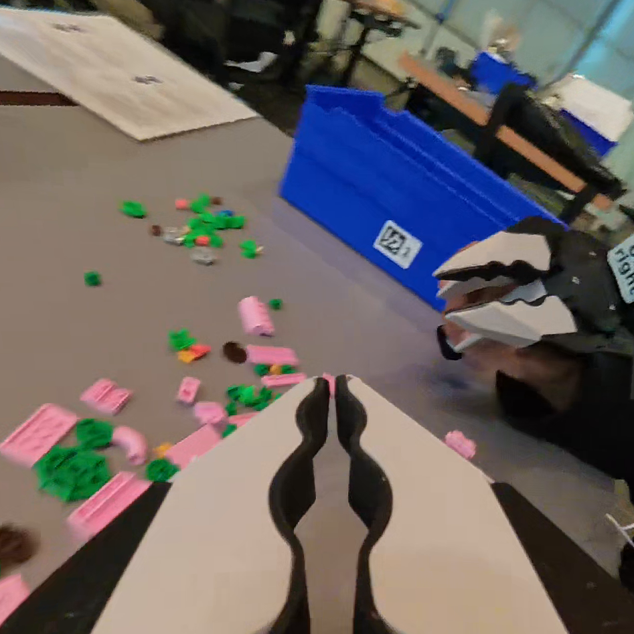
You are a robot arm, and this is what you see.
- I need to know which is nearer the camera, point (244, 19) or point (175, 120).
= point (175, 120)
- Report the depth value at point (146, 294). Answer in centimetres. Digits only.
= 35.8
- Point (578, 221) — depth (centimetres)? Digits only.
= 167.6
